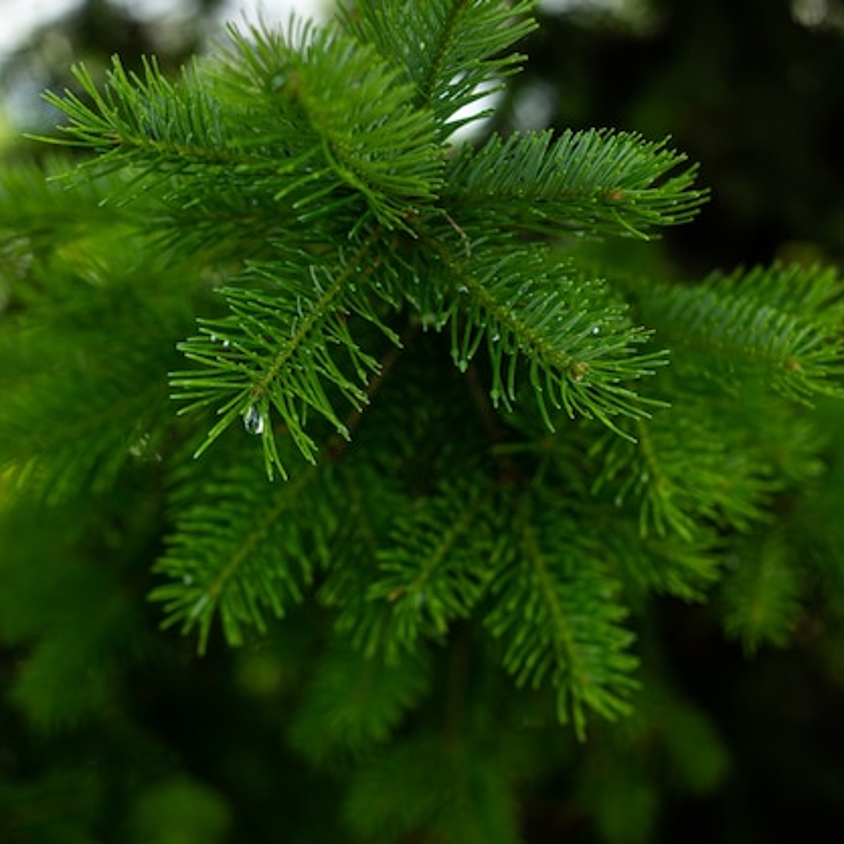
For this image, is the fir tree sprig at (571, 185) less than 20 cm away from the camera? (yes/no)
No.

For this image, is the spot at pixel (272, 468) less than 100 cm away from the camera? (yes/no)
Yes.

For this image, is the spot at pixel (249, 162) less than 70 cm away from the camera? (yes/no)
Yes.

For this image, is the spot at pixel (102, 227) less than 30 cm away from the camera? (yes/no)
No.

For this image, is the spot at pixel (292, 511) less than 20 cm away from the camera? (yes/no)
No.

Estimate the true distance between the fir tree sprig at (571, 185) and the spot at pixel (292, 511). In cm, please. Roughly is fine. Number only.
17

